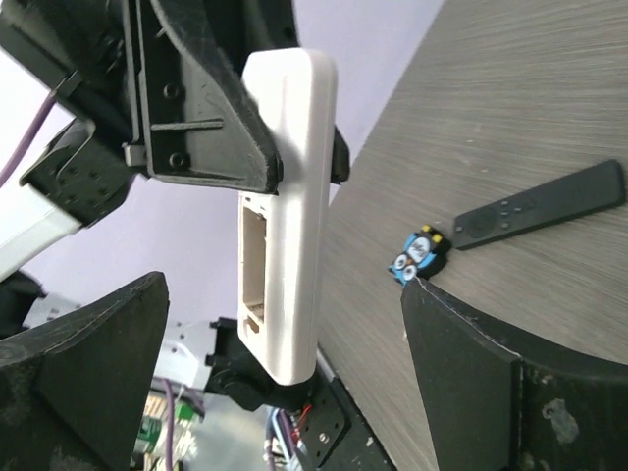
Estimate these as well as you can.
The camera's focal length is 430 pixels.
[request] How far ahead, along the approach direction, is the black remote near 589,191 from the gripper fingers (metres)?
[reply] About 0.151m.
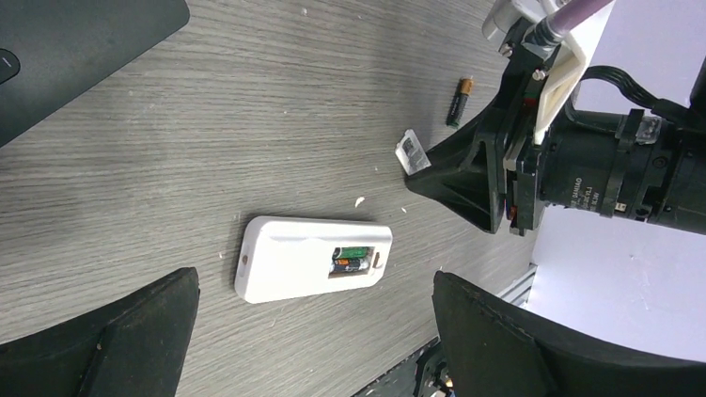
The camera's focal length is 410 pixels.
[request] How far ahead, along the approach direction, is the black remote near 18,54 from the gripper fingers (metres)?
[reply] About 0.039m.
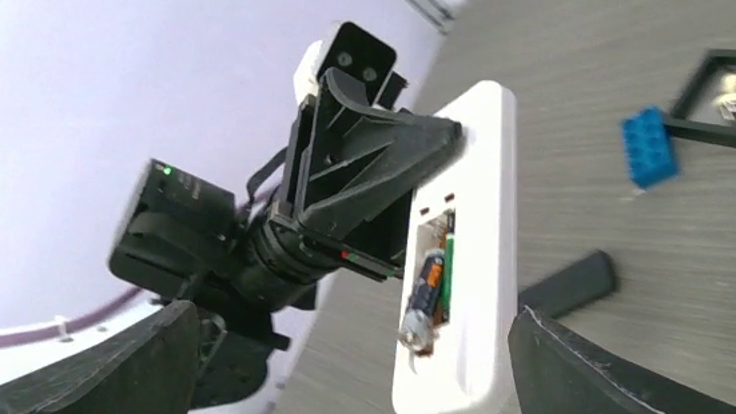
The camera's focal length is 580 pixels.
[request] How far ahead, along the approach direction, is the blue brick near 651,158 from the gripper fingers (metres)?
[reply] About 0.262m.
